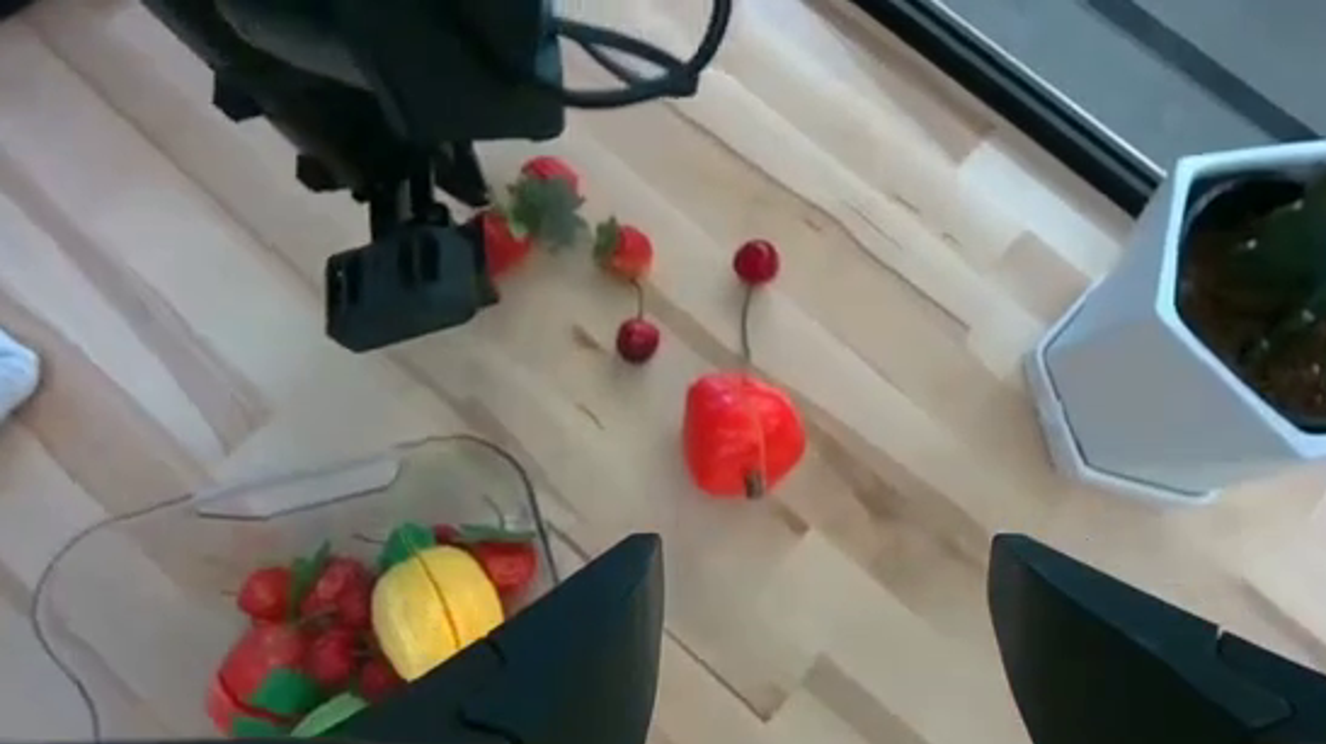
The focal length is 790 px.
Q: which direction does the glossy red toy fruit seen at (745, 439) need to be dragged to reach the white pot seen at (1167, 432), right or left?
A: Right
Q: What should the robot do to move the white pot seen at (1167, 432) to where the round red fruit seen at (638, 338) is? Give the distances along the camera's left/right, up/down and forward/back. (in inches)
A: Left by 9 inches, up by 2 inches, forward by 3 inches
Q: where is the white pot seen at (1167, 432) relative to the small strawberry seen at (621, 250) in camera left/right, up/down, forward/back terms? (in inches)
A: Right by 10 inches, down by 4 inches, back by 3 inches
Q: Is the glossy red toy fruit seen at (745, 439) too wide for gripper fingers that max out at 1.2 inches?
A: Yep
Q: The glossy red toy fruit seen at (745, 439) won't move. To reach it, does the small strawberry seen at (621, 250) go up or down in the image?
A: Down
